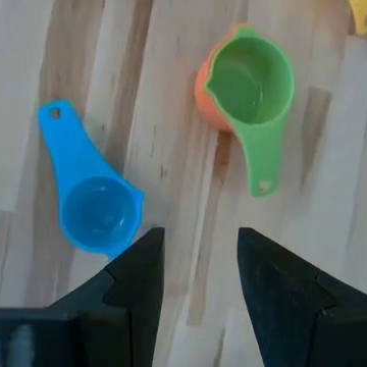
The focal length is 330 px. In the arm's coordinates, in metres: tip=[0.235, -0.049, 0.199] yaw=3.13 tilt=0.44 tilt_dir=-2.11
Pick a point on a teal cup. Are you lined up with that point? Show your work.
Teal cup: at (90, 199)
Spot straight below the gripper: (140, 213)
Gap right in the picture ≈ -0.043 m
Gap up in the picture ≈ 0.013 m
Picture right, in the arm's axes = (cos(yaw), sin(yaw)) = (cos(3.13), sin(3.13)) = (-1.000, 0.012)
Picture up, in the arm's axes = (-sin(yaw), cos(yaw)) = (-0.012, -1.000)
Move = gap right × picture right + gap up × picture up = -0.043 × (-1.000, 0.012) + 0.013 × (-0.012, -1.000) = (0.043, -0.014) m
Target = tip + move = (0.235, -0.049) + (0.043, -0.014) = (0.278, -0.063) m
Length of the move = √(0.043² + (-0.014)²) = 0.045 m
Lined up (within 0.02 m)? 0.045 ≥ 0.02, so no
